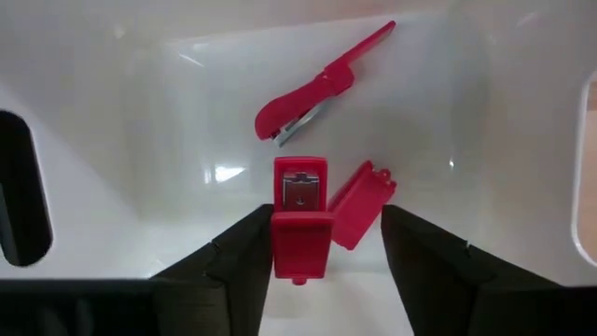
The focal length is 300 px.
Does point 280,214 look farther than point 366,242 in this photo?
No

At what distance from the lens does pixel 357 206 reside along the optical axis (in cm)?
13.7

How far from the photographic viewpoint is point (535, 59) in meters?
0.133

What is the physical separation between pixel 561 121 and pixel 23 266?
0.233 m

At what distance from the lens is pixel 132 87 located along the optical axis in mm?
154

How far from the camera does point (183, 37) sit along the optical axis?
15.0 centimetres

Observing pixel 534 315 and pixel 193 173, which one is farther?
pixel 193 173

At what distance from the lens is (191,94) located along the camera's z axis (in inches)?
6.15

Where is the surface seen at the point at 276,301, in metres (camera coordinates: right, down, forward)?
(-0.013, 0.074, 0.170)

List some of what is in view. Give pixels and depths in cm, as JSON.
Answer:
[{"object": "open red stapler", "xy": [281, 234], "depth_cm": 9.6}, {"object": "small red stapler", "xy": [298, 219], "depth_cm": 9.5}]

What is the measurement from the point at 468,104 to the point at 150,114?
0.519 feet

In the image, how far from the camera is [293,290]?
0.167m

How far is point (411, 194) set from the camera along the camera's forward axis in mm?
150

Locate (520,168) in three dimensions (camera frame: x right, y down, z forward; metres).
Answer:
(0.104, -0.001, 0.141)

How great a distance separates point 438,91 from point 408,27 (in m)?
0.033

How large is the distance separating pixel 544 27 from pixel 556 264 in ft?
0.365

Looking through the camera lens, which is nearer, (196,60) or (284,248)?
(284,248)

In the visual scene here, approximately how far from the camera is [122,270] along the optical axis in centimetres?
16.0
